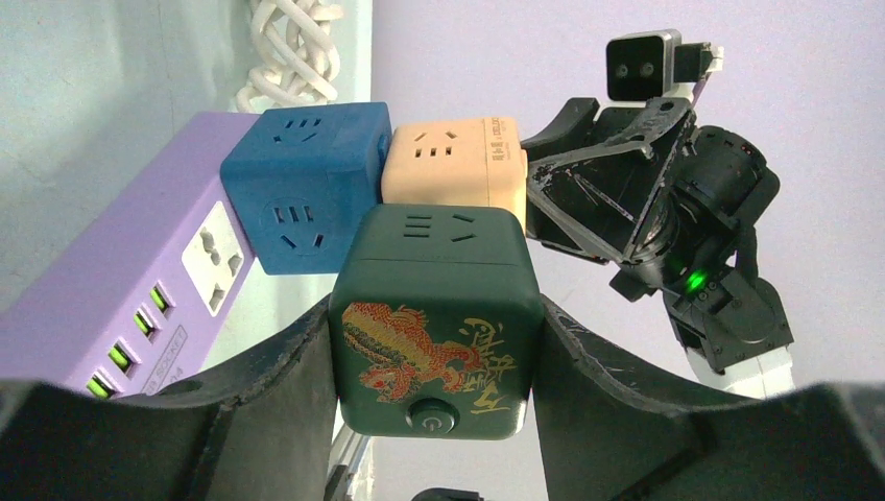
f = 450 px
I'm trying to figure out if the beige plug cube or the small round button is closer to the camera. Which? small round button
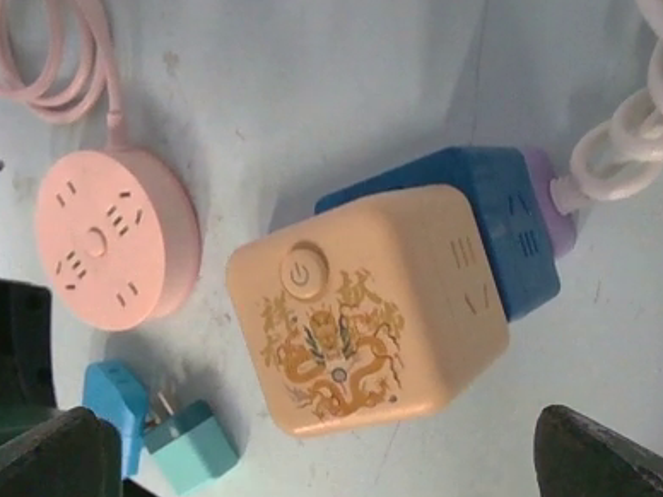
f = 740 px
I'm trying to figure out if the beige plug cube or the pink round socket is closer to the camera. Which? beige plug cube
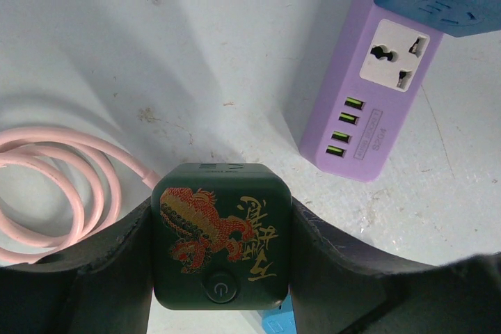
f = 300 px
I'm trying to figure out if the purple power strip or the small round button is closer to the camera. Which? small round button
